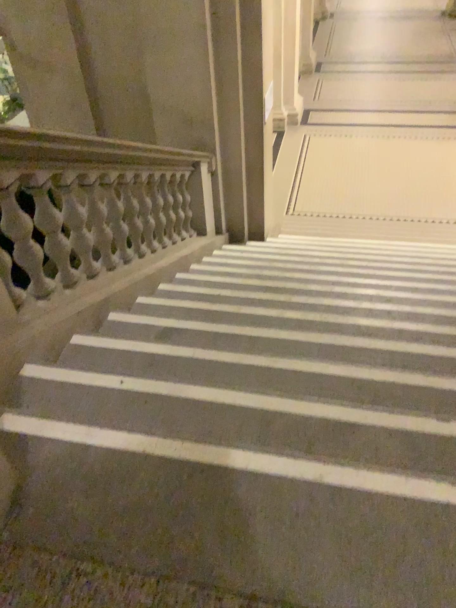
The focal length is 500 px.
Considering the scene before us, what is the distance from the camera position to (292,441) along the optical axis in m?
1.36

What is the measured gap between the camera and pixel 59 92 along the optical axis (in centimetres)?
427

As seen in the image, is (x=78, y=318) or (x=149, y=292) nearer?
(x=78, y=318)

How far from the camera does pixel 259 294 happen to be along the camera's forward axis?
120 inches

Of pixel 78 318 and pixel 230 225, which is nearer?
pixel 78 318

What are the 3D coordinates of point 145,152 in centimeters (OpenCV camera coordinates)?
(-46, -82, 285)

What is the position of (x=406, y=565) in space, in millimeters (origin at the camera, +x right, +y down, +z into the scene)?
(391, 584, 1099)

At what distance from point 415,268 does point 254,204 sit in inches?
68.5

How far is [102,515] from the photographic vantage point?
4.03ft

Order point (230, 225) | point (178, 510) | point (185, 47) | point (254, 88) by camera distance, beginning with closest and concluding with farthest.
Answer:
point (178, 510), point (185, 47), point (254, 88), point (230, 225)

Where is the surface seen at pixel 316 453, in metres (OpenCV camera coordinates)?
(0.23, 0.40, 1.30)

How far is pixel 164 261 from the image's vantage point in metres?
3.33

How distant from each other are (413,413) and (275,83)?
3953 millimetres

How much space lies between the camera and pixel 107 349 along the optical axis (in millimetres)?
2084

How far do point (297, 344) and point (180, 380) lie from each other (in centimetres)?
60

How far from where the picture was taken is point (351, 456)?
1.39 meters

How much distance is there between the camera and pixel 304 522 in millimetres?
1184

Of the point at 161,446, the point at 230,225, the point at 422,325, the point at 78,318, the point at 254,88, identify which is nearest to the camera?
the point at 161,446

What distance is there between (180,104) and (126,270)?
1870 mm

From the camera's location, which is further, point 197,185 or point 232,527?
point 197,185

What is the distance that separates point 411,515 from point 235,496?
1.37ft

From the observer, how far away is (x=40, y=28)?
13.1 feet

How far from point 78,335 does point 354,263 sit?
2.55 metres
